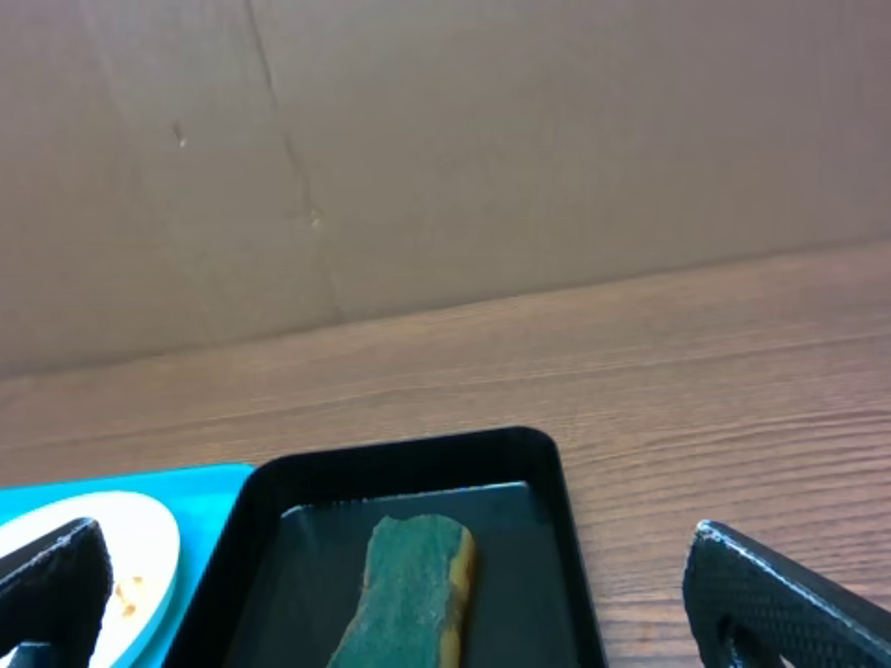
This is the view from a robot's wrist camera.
lateral and vertical fingertip move to the black tray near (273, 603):
Left by 0.065 meters, down by 0.195 meters.
the sponge in-plane TCP correction:
Right by 0.005 meters, down by 0.155 meters.
the sponge offset from the fingertips along pointing direction:
0.115 meters.
the black tray distance along gripper axis:
0.160 meters.
